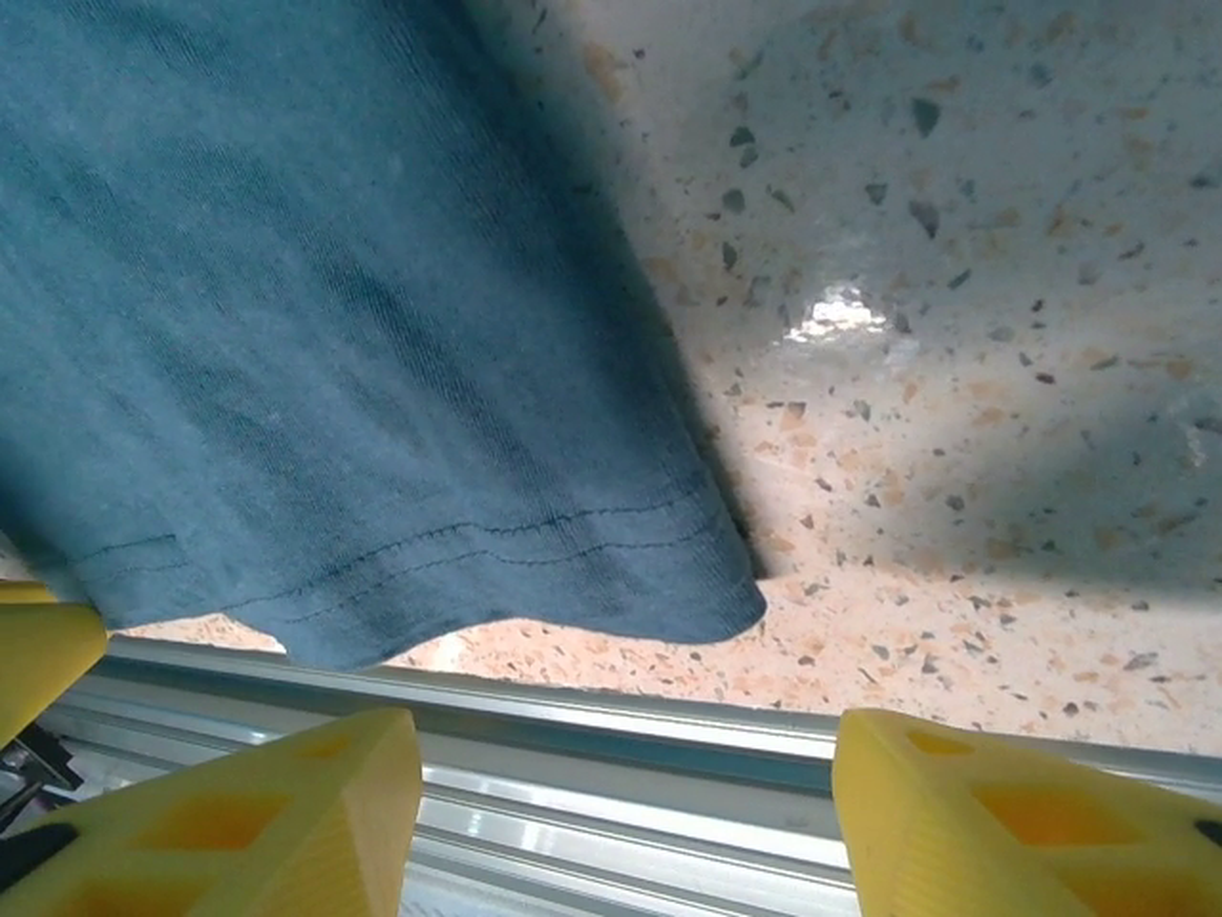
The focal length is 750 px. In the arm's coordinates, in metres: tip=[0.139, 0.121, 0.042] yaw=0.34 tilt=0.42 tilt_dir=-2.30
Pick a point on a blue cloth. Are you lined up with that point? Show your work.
Blue cloth: pixel (333, 392)
Going straight down, the gripper lands at: (692, 585)
Gap right in the picture ≈ -0.062 m
Gap up in the picture ≈ 0.020 m
Picture right, in the arm's axes = (cos(yaw), sin(yaw)) = (cos(0.34), sin(0.34)) = (0.943, 0.333)
Picture up, in the arm's axes = (-sin(yaw), cos(yaw)) = (-0.333, 0.943)
Move = gap right · picture right + gap up · picture up = -0.062 · (0.943, 0.333) + 0.020 · (-0.333, 0.943) = (-0.065, -0.002) m
Target = tip + move = (0.139, 0.121) + (-0.065, -0.002) = (0.074, 0.119) m
Distance to move = √((-0.065)² + (-0.002)²) = 0.065 m
Lined up (within 0.02 m)? 0.065 ≥ 0.02, so no
